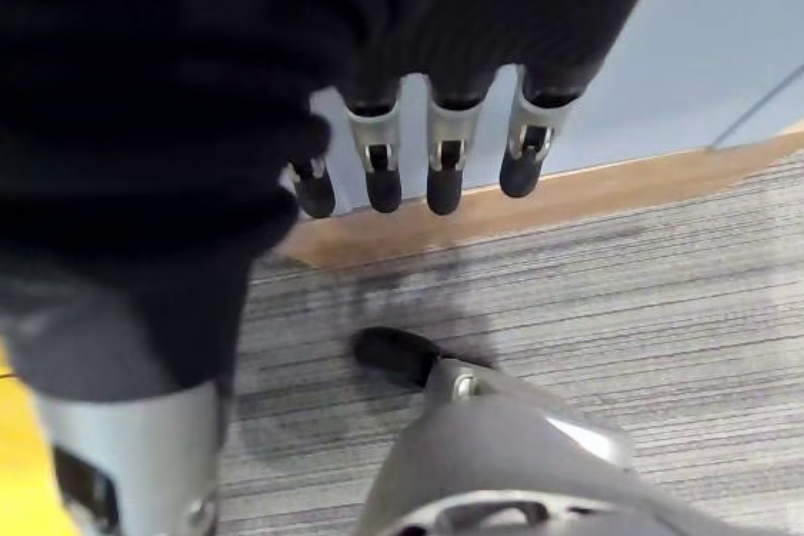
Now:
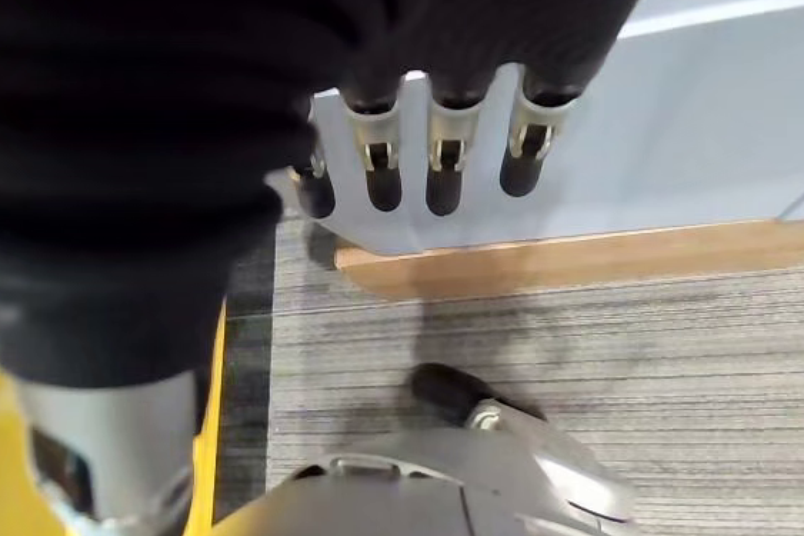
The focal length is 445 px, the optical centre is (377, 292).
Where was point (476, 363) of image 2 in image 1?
[418, 322]
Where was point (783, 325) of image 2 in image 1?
[703, 251]
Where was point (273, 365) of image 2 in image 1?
hidden
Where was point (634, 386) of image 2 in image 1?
[572, 326]
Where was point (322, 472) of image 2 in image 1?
moved
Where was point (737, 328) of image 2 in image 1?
[662, 258]
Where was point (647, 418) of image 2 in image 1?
[586, 355]
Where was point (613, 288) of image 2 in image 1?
[547, 230]
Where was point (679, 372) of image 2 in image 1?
[612, 307]
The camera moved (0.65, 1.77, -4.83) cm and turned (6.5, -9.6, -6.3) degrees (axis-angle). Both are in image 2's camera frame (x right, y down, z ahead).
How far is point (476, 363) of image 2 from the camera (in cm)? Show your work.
Match in image 1: (418, 322)
Lens distortion: small
Corrected for the turn = (418, 322) rotated by (-6.5, 9.6, 6.3) degrees = (490, 384)
Disparity in y = 384 − 363 = 21 px
Pixels from centre = 384 − 292 = 92 px
Depth = (focal length × move down − pixels from centre × move ahead) / disparity = (445 × 1.77 − 92 × (-4.83)) / 21 = (787.65 − (-444.36)) / 21 = 1232.01 / 21 = 58.7 cm
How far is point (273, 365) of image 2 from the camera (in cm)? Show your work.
Match in image 1: hidden, so can't triangulate
Depth by eye ≈ 65.1 cm
